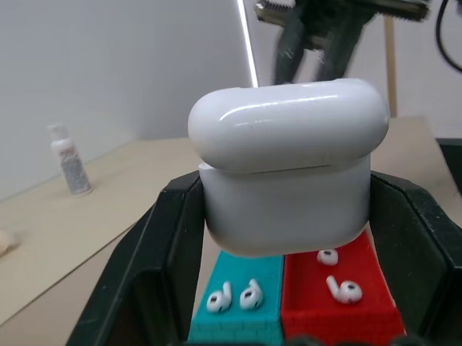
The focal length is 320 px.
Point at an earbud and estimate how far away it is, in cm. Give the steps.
Position in the image: (220, 299)
Edge pixels: (208, 310), (231, 291)
Apparent size = √((231 - 208)² + (310 - 291)²) = 30 px
Real size ≈ 2.2 cm
Distance = focal length × real size / apparent size = 320 × 2.2 / 30 = 23.5 cm
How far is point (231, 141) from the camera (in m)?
0.075
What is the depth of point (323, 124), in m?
0.076
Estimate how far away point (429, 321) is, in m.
0.064
